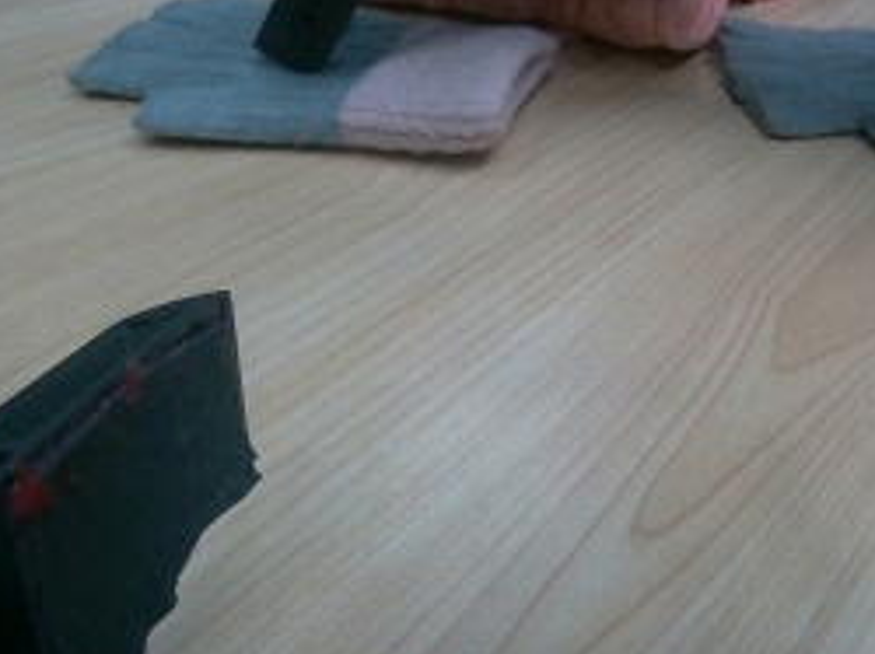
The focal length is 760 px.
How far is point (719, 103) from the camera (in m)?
0.281
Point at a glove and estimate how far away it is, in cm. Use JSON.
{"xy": [425, 82], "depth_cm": 25.0}
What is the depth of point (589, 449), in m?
0.157
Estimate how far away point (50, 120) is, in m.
0.248
